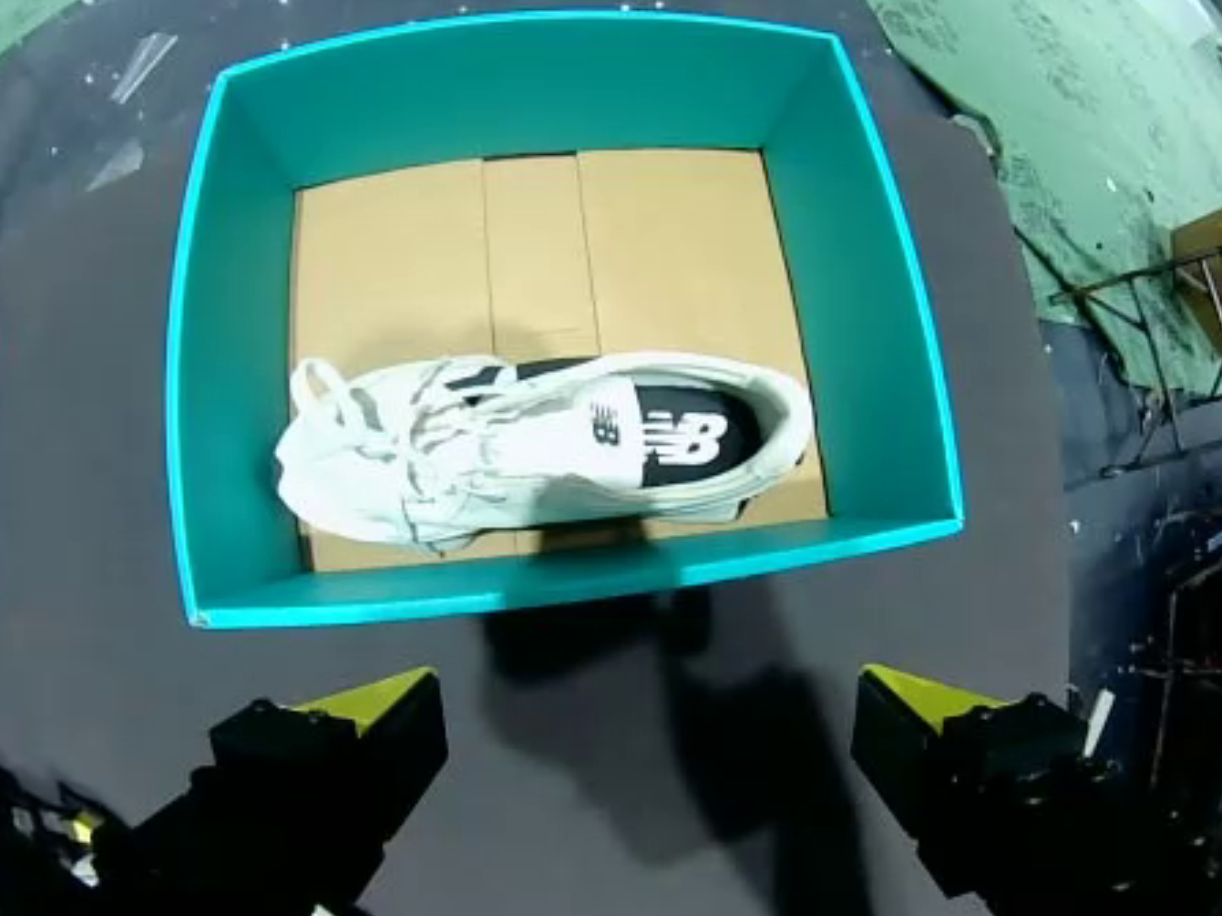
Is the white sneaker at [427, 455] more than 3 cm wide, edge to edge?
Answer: Yep
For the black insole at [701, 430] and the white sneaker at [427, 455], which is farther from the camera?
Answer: The black insole
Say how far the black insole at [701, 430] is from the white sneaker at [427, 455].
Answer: About 14.9 cm
